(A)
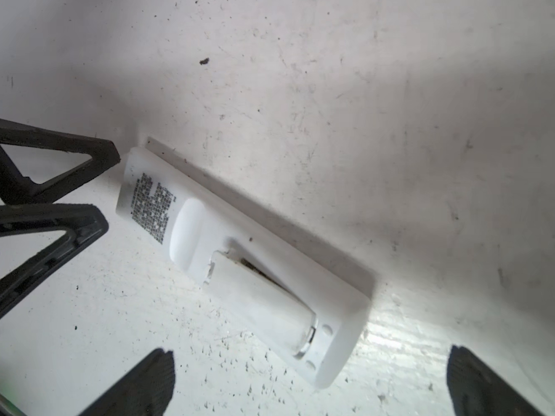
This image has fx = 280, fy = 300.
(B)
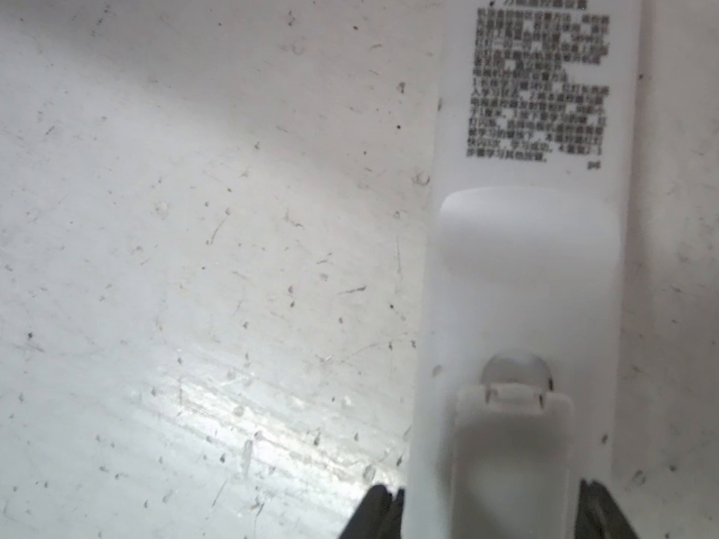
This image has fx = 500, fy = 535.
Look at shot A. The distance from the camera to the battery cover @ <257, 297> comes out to 147 mm.
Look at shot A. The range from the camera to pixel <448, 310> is 120 mm.
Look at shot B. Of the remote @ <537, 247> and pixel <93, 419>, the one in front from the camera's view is the remote @ <537, 247>.
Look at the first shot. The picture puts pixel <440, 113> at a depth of 116 mm.
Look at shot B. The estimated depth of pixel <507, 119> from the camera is 110 mm.
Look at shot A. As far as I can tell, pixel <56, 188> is 207 mm from the camera.
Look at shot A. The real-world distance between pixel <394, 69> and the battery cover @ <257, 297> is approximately 122 mm.
